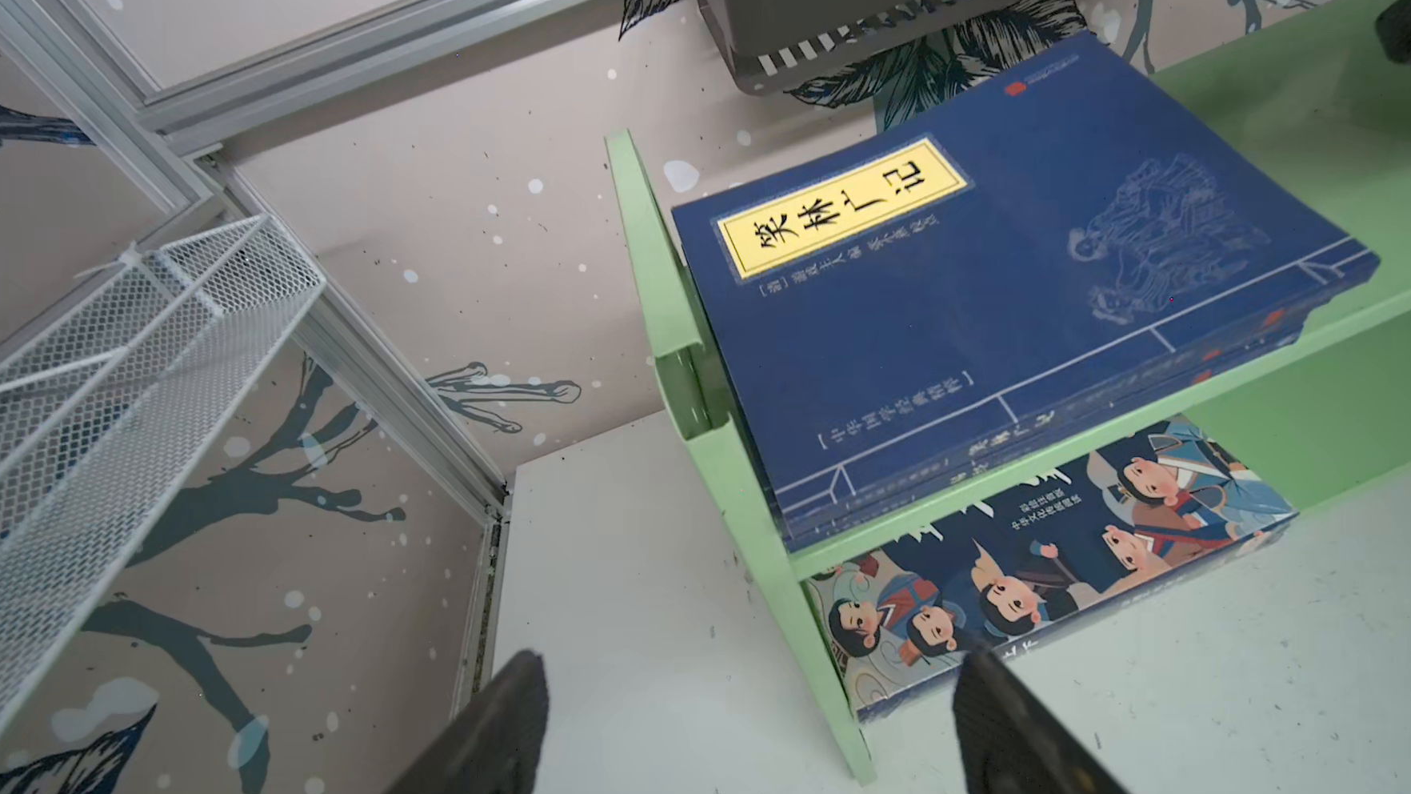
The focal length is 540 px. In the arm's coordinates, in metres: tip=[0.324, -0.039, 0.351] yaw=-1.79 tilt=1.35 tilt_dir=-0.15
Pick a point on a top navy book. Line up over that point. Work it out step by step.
Top navy book: pixel (1036, 242)
Where the gripper would land: below the image
Error right in the image ≈ 0.098 m
Error up in the image ≈ 0.124 m
Image right, in the arm's axes = (cos(yaw), sin(yaw)) = (cos(-1.79), sin(-1.79)) = (-0.217, -0.976)
Image up, in the arm's axes = (-sin(yaw), cos(yaw)) = (0.976, -0.217)
Move = error right × image right + error up × image up = 0.098 × (-0.217, -0.976) + 0.124 × (0.976, -0.217) = (0.100, -0.123) m
Goal = tip + move = (0.324, -0.039) + (0.100, -0.123) = (0.424, -0.162) m
Distance to move = √(0.100² + (-0.123)²) = 0.159 m
Lined up before the move (within 0.02 m)? 0.159 ≥ 0.02, so no
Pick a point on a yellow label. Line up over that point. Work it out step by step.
Yellow label: pixel (833, 209)
Where the gripper would land: below the image
Error right in the image ≈ 0.036 m
Error up in the image ≈ 0.156 m
Image right, in the arm's axes = (cos(yaw), sin(yaw)) = (cos(-1.79), sin(-1.79)) = (-0.217, -0.976)
Image up, in the arm's axes = (-sin(yaw), cos(yaw)) = (0.976, -0.217)
Move = error right × image right + error up × image up = 0.036 × (-0.217, -0.976) + 0.156 × (0.976, -0.217) = (0.144, -0.069) m
Goal = tip + move = (0.324, -0.039) + (0.144, -0.069) = (0.468, -0.108) m
Distance to move = √(0.144² + (-0.069)²) = 0.160 m
Lined up before the move (within 0.02 m)? 0.160 ≥ 0.02, so no
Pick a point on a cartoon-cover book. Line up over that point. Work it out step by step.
Cartoon-cover book: pixel (1015, 569)
Where the gripper would land: below the image
Error right in the image ≈ 0.094 m
Error up in the image ≈ 0.109 m
Image right, in the arm's axes = (cos(yaw), sin(yaw)) = (cos(-1.79), sin(-1.79)) = (-0.217, -0.976)
Image up, in the arm's axes = (-sin(yaw), cos(yaw)) = (0.976, -0.217)
Move = error right × image right + error up × image up = 0.094 × (-0.217, -0.976) + 0.109 × (0.976, -0.217) = (0.086, -0.115) m
Goal = tip + move = (0.324, -0.039) + (0.086, -0.115) = (0.410, -0.154) m
Distance to move = √(0.086² + (-0.115)²) = 0.144 m
Lined up before the move (within 0.02 m)? 0.144 ≥ 0.02, so no
